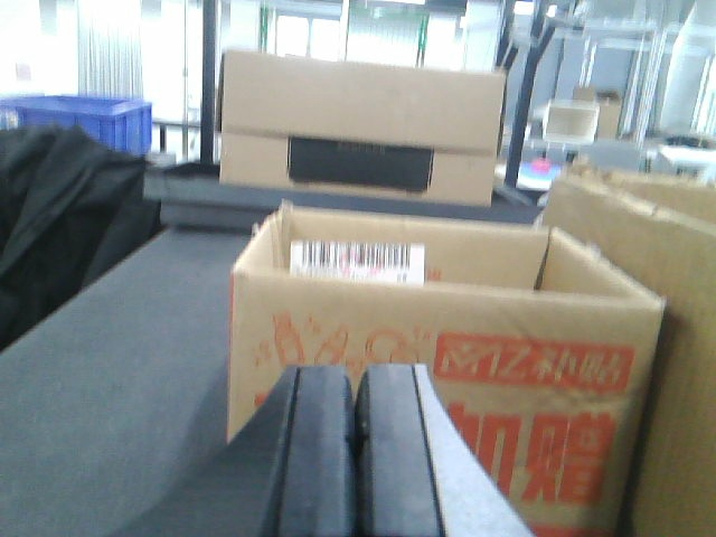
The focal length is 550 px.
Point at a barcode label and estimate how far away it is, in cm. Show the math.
Position in the image: (359, 261)
Endpoints: (291, 259), (424, 264)
Span in pixels = sqrt((424 - 291)^2 + (264 - 259)^2) = 133 px
Actual span: about 9.5 cm
Distance from the camera = focal length * actual span / span in pixels = 550 * 9.5 / 133 = 39.3 cm
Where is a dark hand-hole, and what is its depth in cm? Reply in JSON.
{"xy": [359, 165], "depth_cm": 93.6}
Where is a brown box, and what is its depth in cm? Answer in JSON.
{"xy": [670, 370], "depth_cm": 26.8}
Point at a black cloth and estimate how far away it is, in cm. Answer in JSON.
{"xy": [56, 224], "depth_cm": 88.4}
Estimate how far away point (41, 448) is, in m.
0.369
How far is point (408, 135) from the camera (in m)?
0.928
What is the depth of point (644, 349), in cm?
26.4
